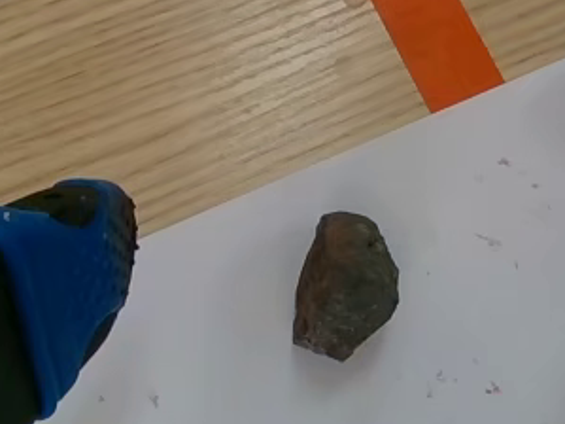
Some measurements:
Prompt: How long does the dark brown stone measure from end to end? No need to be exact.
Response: Around 3 centimetres, longest side.

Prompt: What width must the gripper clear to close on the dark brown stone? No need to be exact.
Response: 2 centimetres wide.

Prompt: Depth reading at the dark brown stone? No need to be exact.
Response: The dark brown stone sits about 13 centimetres away.

